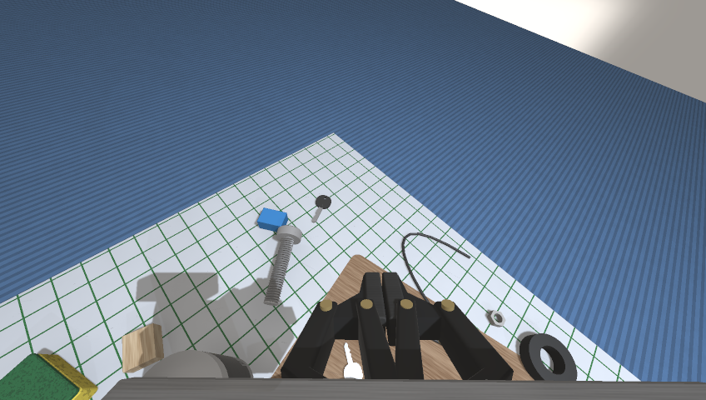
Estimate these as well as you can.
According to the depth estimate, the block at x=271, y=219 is 38 cm from the camera.
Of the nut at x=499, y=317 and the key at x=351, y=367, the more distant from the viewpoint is the nut.
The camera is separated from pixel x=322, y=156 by 51 cm.
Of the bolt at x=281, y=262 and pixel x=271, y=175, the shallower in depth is the bolt at x=281, y=262.
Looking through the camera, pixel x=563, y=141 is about 187 cm away.
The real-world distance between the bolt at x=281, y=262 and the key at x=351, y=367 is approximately 16 cm.
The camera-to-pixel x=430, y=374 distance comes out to 31 cm.
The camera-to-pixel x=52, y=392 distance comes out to 24 cm.
